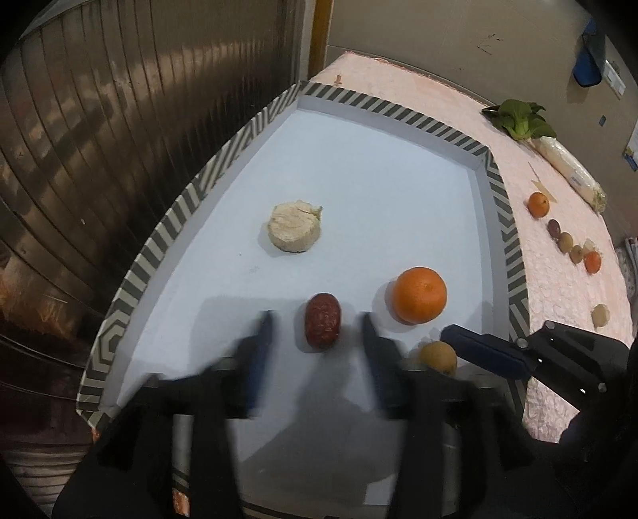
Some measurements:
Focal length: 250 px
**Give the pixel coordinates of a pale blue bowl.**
Not visible.

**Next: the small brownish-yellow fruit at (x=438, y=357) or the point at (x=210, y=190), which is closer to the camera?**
The small brownish-yellow fruit at (x=438, y=357).

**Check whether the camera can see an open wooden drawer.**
No.

